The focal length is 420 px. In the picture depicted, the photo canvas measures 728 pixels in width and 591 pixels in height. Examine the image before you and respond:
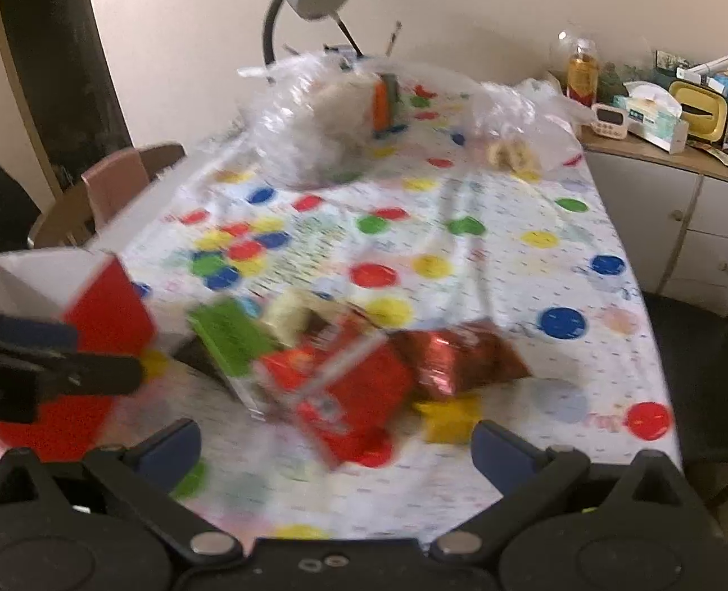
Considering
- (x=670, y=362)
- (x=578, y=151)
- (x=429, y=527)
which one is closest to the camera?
(x=429, y=527)

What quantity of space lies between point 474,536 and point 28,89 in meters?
3.34

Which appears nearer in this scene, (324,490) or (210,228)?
(324,490)

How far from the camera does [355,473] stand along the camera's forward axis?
0.28 m

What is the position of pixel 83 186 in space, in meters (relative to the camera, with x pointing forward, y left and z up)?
(0.759, 0.616, 0.255)

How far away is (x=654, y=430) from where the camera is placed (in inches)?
10.70

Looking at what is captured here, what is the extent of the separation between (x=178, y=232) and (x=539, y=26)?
899mm

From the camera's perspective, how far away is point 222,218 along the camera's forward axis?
0.58m

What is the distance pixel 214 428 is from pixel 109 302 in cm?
15.5

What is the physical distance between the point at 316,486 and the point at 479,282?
258 millimetres

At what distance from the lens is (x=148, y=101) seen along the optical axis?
1.08 meters

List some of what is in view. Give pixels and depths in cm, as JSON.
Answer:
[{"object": "cluttered white sideboard", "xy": [683, 191], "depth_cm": 64.1}, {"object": "pink cloth", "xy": [117, 185], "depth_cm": 80.9}]

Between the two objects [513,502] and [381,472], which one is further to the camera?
[381,472]

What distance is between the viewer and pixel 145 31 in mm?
921

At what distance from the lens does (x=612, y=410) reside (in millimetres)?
293

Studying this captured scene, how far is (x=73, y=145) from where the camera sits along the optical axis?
101.05 inches

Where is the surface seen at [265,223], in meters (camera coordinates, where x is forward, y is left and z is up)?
(0.552, 0.132, 0.099)

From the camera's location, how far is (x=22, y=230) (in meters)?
1.46
